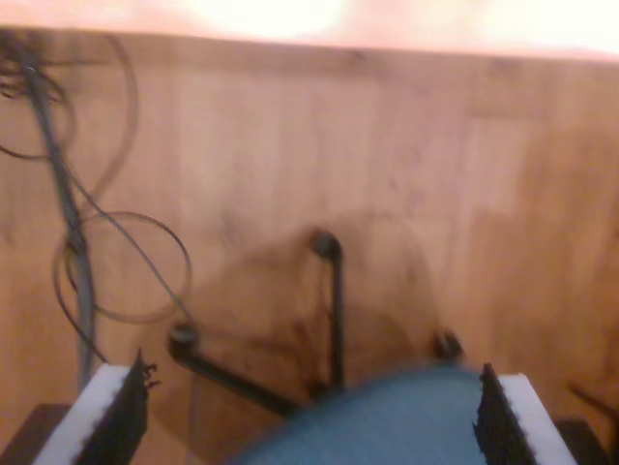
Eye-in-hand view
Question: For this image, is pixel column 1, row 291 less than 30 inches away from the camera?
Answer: yes

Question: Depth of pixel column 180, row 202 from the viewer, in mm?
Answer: 420 millimetres

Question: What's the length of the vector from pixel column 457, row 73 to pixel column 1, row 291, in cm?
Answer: 36.5 centimetres

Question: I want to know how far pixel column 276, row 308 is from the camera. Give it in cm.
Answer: 45.4 centimetres

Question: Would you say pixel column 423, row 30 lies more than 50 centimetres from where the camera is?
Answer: no

